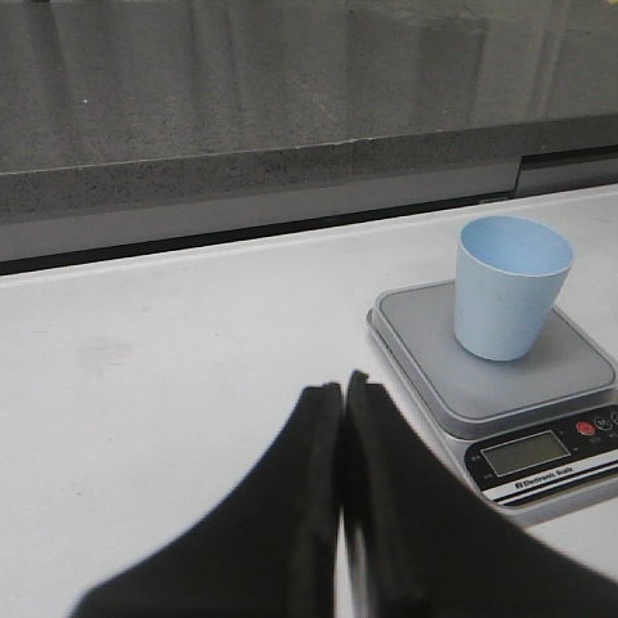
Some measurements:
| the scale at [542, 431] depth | 16 in |
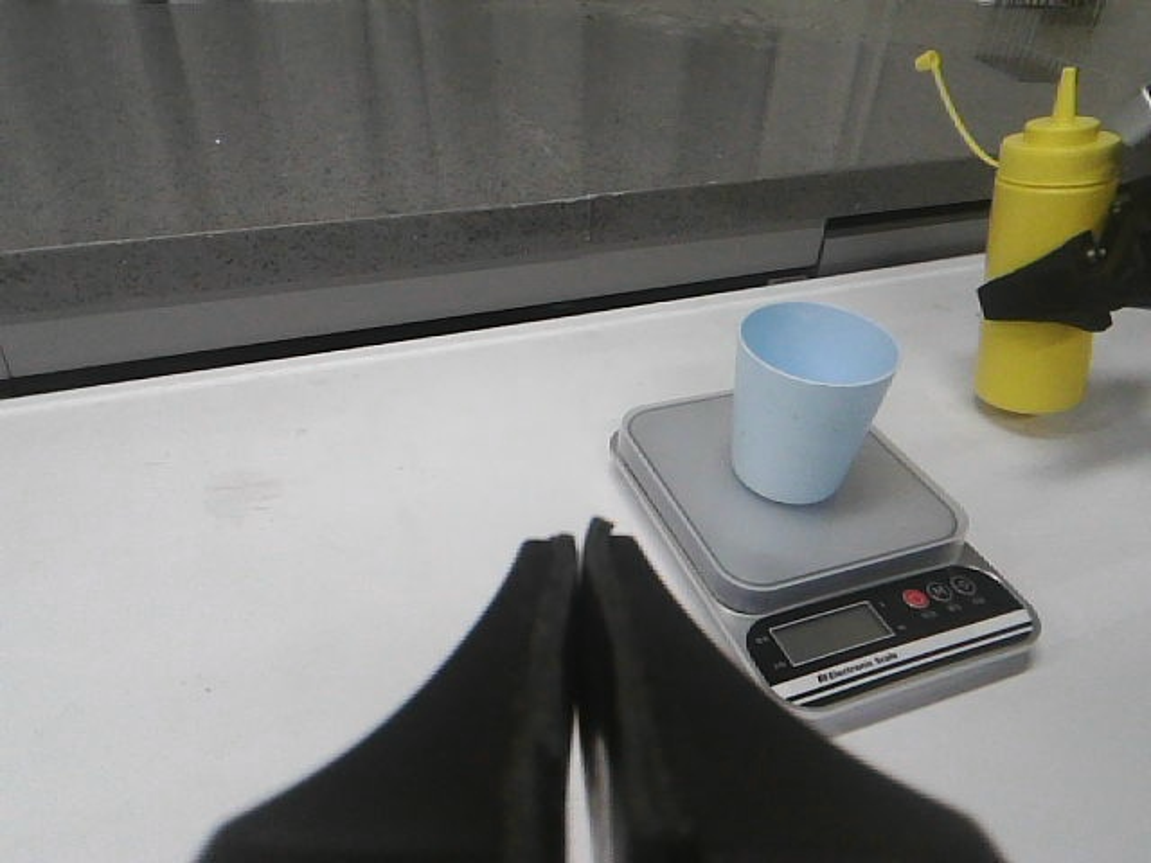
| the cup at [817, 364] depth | 18 in |
